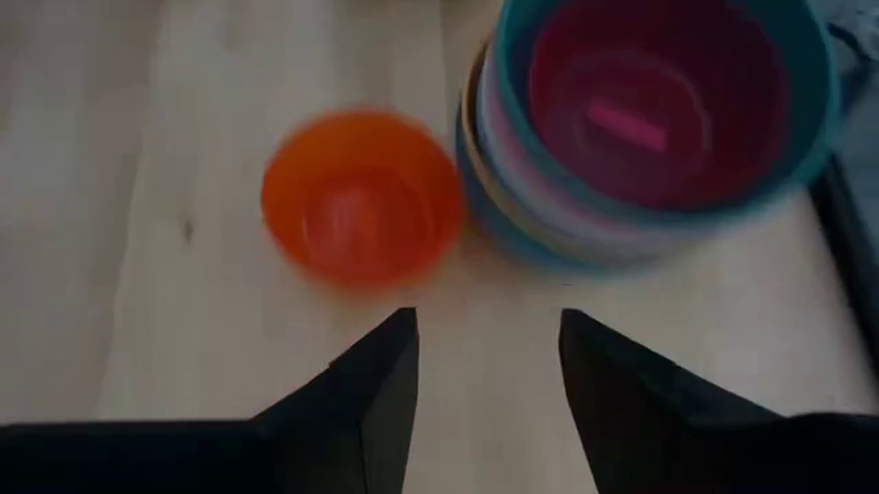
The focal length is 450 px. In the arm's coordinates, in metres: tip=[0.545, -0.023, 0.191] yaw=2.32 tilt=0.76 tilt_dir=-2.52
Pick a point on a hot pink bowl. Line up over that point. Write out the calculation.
Hot pink bowl: pixel (646, 95)
Where the gripper would land: (423, 390)
Error right in the image ≈ 0.113 m
Error up in the image ≈ 0.151 m
Image right, in the arm's axes = (cos(yaw), sin(yaw)) = (cos(2.32), sin(2.32)) = (-0.681, 0.732)
Image up, in the arm's axes = (-sin(yaw), cos(yaw)) = (-0.732, -0.681)
Move = error right × image right + error up × image up = 0.113 × (-0.681, 0.732) + 0.151 × (-0.732, -0.681) = (-0.187, -0.020) m
Goal = tip + move = (0.545, -0.023) + (-0.187, -0.020) = (0.358, -0.043) m
Distance to move = √((-0.187)² + (-0.020)²) = 0.188 m
Lined up already (within 0.02 m)? 0.188 ≥ 0.02, so no
